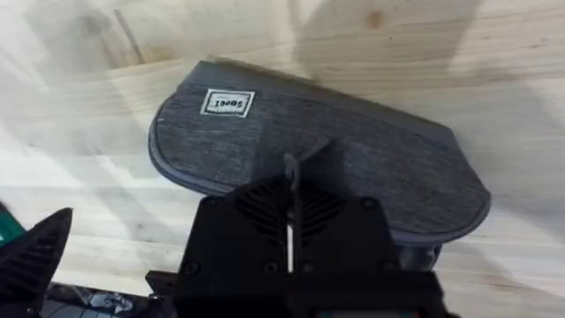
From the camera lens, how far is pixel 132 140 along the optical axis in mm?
337

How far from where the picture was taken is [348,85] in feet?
0.785

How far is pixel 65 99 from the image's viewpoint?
0.332m

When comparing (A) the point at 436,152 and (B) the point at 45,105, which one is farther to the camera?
(B) the point at 45,105

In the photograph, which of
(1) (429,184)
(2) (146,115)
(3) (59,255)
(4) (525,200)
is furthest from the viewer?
(2) (146,115)

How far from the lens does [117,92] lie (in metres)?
0.307

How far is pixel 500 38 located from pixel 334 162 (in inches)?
4.95

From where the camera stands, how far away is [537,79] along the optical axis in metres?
0.203

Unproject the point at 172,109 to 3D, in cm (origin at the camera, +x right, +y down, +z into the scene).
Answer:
(-8.2, -3.2, 23.2)

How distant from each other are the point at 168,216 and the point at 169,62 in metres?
0.201

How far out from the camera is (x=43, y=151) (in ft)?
1.287

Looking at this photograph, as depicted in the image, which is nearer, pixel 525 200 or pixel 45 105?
pixel 525 200

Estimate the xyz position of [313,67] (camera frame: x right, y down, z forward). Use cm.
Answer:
(2.0, -6.4, 23.9)

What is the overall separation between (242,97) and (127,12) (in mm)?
127

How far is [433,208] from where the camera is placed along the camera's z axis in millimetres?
199

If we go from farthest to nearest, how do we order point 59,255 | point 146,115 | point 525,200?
1. point 146,115
2. point 525,200
3. point 59,255

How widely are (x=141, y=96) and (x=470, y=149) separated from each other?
11.16 inches

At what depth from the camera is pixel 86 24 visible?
27.6 cm

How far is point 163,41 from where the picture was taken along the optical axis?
0.864 feet

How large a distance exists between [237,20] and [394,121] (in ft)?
0.443

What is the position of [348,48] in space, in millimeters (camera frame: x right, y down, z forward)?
(43, -74, 225)

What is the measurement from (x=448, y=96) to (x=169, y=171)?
0.195m

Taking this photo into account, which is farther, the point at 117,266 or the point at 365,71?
the point at 117,266
